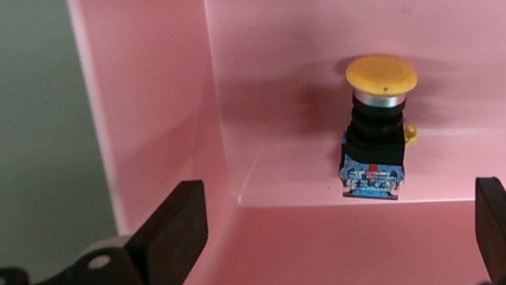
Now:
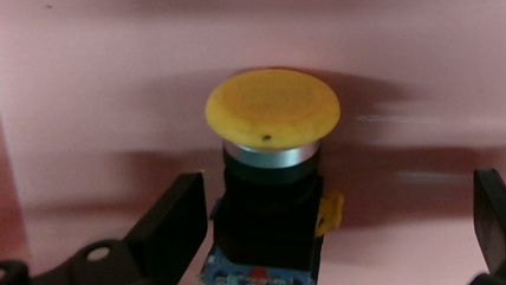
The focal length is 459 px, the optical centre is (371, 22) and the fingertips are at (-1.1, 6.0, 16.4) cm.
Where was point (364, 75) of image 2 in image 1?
[428, 58]
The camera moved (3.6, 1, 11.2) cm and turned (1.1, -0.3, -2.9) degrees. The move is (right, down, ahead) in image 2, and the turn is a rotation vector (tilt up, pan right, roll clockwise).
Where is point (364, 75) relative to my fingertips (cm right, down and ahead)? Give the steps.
Same point in image 1: (428, 58)
Lens distortion: small
Without the rotation = (428, 58) rotated by (-1.1, 0.3, 2.9) degrees = (428, 70)
Parallax in x = 428 - 364 = 64 px
Pixels from centre = 428 - 371 = 57 px
Depth = (focal length * move right - pixels from centre * move ahead) / parallax = (459 * 3.6 - 57 * 11.2) / 64 = (1652.4 - 638.4) / 64 = 1014 / 64 = 15.8 cm
Right of the camera = (x - centre x) * depth / focal length = (364 - 371) * 15.8 / 459 = -0.2 cm
Down from the camera = (y - centre y) * depth / focal length = (75 - 22) * 15.8 / 459 = 1.8 cm
Offset = (right, down, depth) - fingertips = (-0.2, 1.8, 15.8) - (-1.1, 6.0, 16.4) = (0.9, -4.2, -0.6) cm
Would the fingertips close on that exact spot? no
